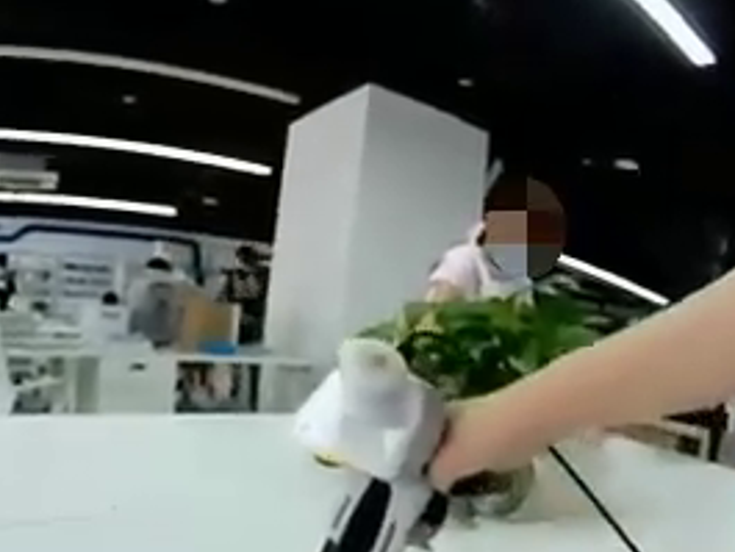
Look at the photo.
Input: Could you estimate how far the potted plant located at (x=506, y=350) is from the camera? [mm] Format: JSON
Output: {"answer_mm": 757}
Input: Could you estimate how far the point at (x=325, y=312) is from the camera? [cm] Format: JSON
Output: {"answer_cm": 310.5}
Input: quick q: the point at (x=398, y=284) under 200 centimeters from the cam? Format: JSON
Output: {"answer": false}
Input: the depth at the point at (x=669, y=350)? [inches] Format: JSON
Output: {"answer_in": 11.9}
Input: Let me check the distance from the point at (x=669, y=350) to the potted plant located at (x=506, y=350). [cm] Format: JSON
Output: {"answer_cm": 46.0}
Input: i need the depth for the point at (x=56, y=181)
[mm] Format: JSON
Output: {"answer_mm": 4959}
